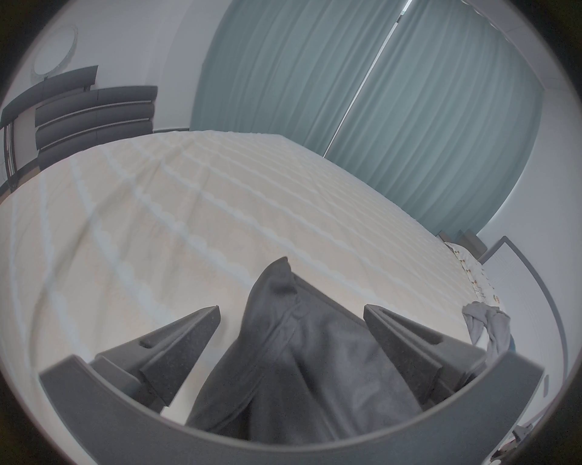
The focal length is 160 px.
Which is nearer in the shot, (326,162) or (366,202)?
(366,202)

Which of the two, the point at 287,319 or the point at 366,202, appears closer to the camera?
the point at 287,319

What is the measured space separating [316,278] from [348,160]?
4.034ft

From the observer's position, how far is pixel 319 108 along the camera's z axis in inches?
40.07

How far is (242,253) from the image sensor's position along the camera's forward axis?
17.0 centimetres

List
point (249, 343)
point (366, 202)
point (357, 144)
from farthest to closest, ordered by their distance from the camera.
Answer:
point (357, 144) → point (366, 202) → point (249, 343)

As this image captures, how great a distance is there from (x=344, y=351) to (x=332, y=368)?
2.2 centimetres

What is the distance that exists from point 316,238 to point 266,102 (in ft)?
4.752

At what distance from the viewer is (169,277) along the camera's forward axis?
0.116 metres

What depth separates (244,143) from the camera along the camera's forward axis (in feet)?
1.658

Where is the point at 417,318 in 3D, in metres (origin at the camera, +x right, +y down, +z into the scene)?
(0.222, 0.150, 0.205)

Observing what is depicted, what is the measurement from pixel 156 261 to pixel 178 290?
0.039m

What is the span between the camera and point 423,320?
0.206 m

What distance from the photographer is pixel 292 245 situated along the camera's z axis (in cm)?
21.4

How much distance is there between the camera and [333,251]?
24.5cm

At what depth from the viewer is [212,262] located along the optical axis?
0.146 m

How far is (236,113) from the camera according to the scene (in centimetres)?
125.0

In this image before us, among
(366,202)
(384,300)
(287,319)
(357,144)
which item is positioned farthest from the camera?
(357,144)

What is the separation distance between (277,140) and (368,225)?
674mm

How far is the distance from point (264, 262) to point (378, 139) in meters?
1.299

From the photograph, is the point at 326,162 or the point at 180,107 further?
the point at 180,107

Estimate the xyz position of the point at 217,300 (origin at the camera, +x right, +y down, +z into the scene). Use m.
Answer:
(-0.063, 0.059, 0.123)

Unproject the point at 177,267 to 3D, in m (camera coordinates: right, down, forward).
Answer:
(-0.105, 0.033, 0.126)
